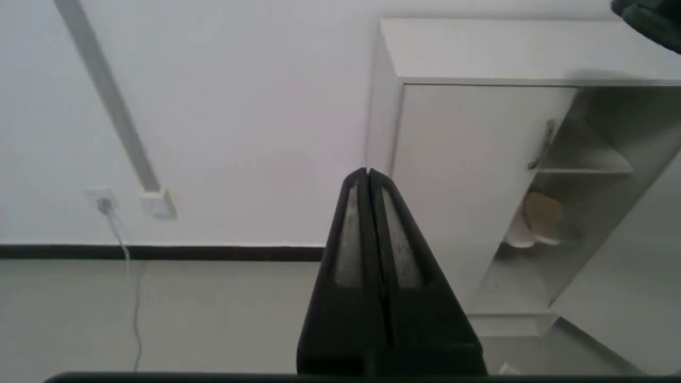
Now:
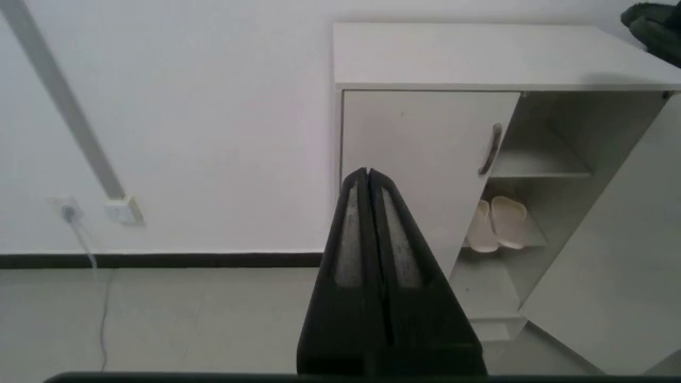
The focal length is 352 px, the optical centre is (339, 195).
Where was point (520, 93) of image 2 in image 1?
[577, 88]
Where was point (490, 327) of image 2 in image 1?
[518, 322]
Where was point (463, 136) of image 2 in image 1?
[516, 131]
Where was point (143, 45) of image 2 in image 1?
[189, 39]
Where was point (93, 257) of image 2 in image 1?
[126, 249]
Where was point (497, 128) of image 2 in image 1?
[551, 123]
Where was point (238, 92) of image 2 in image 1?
[279, 86]
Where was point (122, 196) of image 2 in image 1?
[158, 188]
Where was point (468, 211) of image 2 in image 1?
[512, 206]
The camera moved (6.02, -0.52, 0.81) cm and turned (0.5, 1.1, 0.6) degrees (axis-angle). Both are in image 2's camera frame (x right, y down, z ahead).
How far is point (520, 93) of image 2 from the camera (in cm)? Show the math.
Match in image 1: (577, 88)
Lens distortion: small
With the camera's turn undone = (577, 88) rotated by (-0.5, -1.1, -0.6) degrees = (566, 90)
Parallax in x = 566 - 520 = 46 px
Pixels from centre = 566 - 339 = 227 px
Depth = (focal length × move right - pixels from centre × move ahead) / parallax = (352 × 6.02 - 227 × 0.81) / 46 = (2119.04 - 183.87) / 46 = 1935.17 / 46 = 42.1 cm
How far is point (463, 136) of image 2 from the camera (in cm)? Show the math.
Match in image 1: (516, 131)
Lens distortion: small
With the camera's turn undone = (516, 131) rotated by (-0.5, -1.1, -0.6) degrees = (507, 133)
Parallax in x = 507 - 463 = 44 px
Pixels from centre = 507 - 339 = 168 px
Depth = (focal length × move right - pixels from centre × move ahead) / parallax = (352 × 6.02 - 168 × 0.81) / 44 = (2119.04 - 136.08) / 44 = 1982.96 / 44 = 45.1 cm
